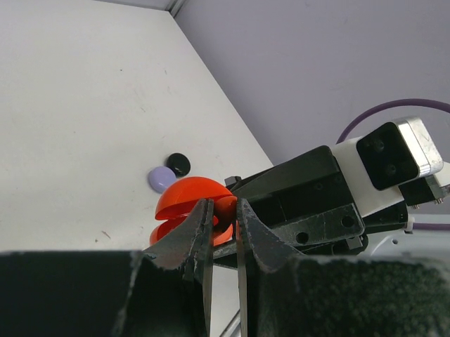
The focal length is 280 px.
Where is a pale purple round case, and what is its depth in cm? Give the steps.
Location: (161, 180)
Edge pixels: (151, 187), (170, 169)
Apparent size = sqrt((170 - 151)^2 + (187 - 169)^2) = 26 px
Physical size: about 4.7 cm
Distance from the camera = focal length * physical size / apparent size = 280 * 4.7 / 26 = 50.6 cm
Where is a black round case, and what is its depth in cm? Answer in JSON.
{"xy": [178, 164], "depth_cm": 52.4}
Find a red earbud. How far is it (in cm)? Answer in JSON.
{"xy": [226, 209], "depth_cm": 15.2}
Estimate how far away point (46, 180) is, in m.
0.378
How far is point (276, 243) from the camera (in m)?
0.086
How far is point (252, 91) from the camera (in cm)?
77.0
